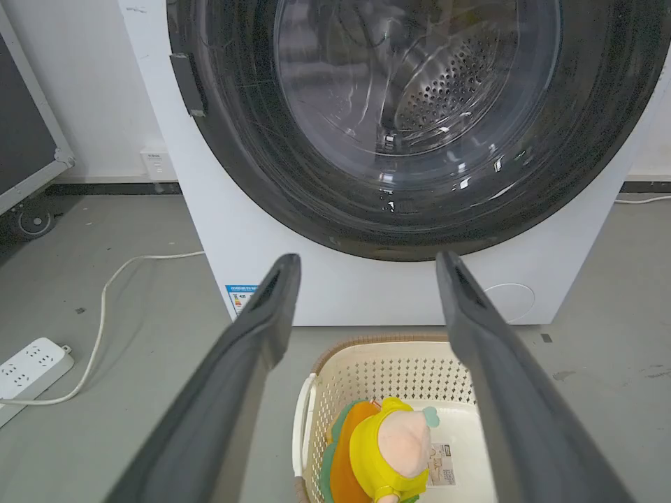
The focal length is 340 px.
What's the z-distance of the door at (415, 104) from the camera? The door at (415, 104) has a depth from the camera of 16.5 inches.
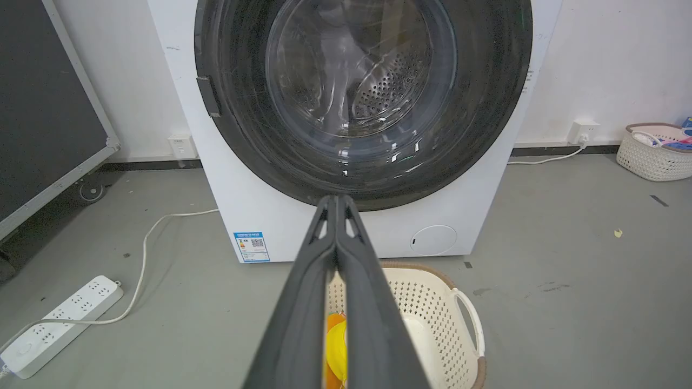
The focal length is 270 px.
What's the z-distance of the door at (363, 91) from the camera? The door at (363, 91) has a depth from the camera of 18.8 inches.
